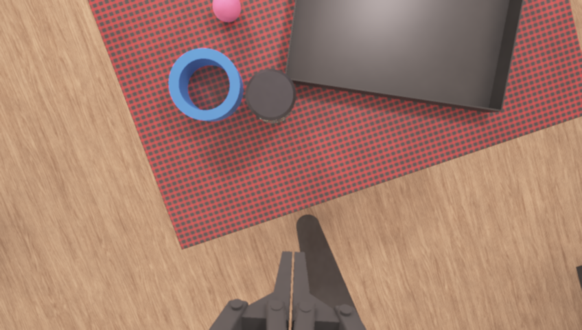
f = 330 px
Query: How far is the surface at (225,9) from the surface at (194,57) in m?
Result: 0.085
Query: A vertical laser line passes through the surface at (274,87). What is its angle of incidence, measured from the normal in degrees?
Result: 0
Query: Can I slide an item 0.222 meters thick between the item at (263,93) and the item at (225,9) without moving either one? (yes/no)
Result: no
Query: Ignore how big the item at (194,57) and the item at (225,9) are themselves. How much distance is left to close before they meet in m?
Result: 0.051
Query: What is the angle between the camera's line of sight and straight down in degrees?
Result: 6
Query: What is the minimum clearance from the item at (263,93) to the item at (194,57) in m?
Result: 0.018
